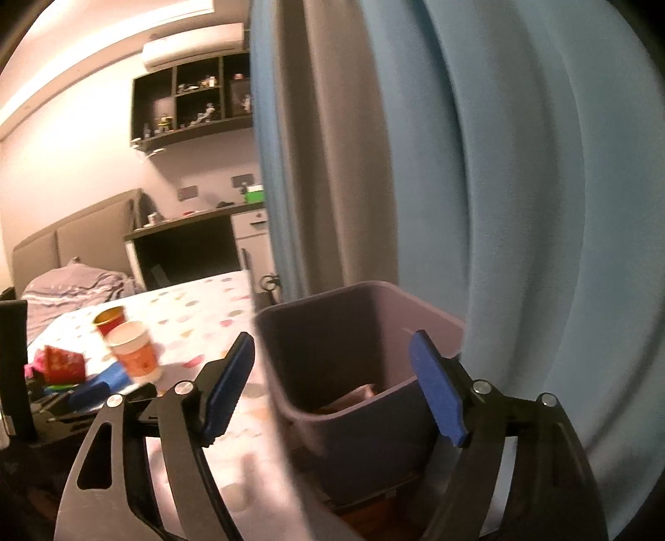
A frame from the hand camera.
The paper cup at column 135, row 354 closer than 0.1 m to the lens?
No
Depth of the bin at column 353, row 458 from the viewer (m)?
0.225
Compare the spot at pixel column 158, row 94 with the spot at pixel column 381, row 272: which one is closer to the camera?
spot at pixel column 381, row 272
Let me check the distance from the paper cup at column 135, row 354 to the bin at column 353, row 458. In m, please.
0.293
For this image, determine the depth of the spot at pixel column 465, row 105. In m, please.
0.160
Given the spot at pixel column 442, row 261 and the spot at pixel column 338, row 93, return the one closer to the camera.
spot at pixel column 442, row 261
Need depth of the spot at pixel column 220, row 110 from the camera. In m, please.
1.439
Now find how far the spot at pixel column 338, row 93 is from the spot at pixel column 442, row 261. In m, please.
0.304
